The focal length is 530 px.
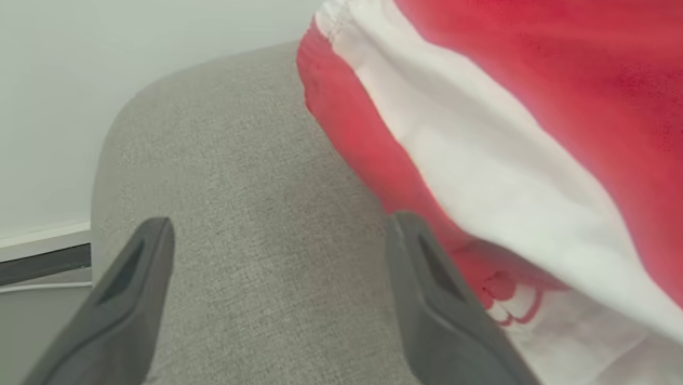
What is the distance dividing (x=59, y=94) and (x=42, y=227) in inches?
7.89

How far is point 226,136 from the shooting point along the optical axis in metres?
0.30

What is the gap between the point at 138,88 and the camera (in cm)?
55.2

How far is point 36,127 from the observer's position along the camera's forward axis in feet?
1.77

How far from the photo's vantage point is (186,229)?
0.26 meters

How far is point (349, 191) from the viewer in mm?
257

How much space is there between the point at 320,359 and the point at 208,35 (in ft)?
1.42

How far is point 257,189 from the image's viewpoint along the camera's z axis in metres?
0.27

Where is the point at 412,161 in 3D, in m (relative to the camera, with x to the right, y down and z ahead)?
(0.020, -0.009, 0.157)

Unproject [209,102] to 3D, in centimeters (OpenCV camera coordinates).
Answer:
(-8.6, -5.9, 33.6)

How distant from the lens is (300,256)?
233mm

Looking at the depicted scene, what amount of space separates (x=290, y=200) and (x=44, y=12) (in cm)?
37.0

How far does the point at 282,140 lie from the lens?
0.29m

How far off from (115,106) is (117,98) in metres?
0.01

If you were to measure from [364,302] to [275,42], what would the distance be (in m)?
0.42

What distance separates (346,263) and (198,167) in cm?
11.5

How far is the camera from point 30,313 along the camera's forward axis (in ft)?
2.02

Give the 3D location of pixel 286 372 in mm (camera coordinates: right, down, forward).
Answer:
(-21, 67, 198)
